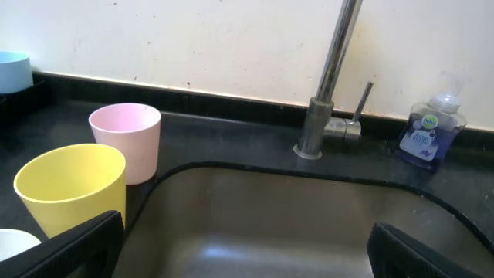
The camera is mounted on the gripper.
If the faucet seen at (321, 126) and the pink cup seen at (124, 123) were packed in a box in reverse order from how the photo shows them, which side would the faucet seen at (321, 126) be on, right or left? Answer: Left.
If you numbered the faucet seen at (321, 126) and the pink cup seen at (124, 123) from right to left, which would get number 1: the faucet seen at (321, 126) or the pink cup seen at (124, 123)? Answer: The faucet.
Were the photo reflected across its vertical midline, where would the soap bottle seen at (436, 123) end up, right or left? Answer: Left.
